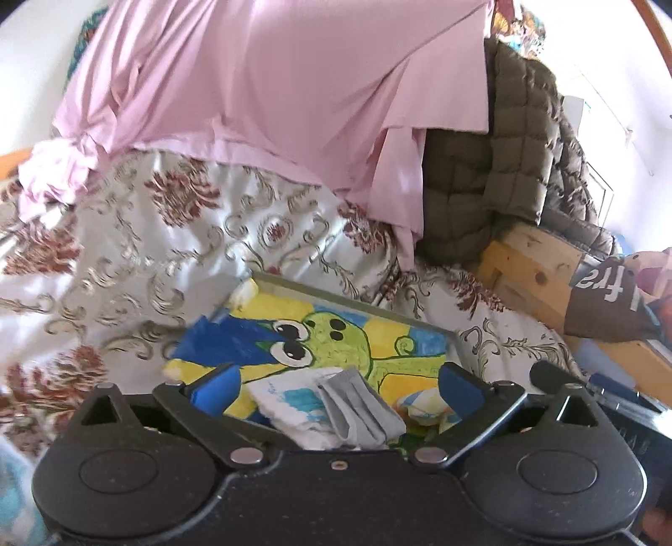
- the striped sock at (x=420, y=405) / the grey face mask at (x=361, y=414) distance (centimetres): 7
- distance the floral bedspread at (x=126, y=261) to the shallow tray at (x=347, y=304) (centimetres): 35
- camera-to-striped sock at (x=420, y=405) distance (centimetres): 31
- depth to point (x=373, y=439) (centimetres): 27
